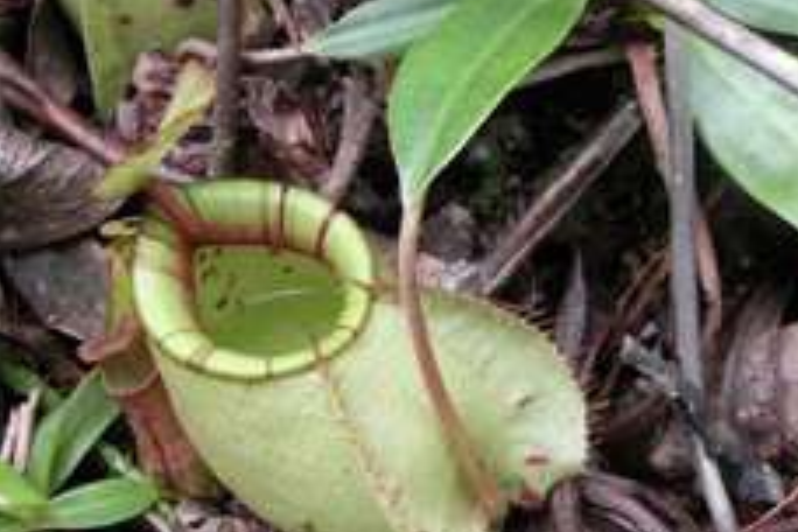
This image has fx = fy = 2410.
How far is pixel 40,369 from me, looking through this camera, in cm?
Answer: Roughly 60.7 centimeters
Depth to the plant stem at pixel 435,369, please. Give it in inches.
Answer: Roughly 21.5 inches
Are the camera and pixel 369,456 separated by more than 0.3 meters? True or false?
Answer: True
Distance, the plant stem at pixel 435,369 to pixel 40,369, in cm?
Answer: Roughly 11.9 centimeters
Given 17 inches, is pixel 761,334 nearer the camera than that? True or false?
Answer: False
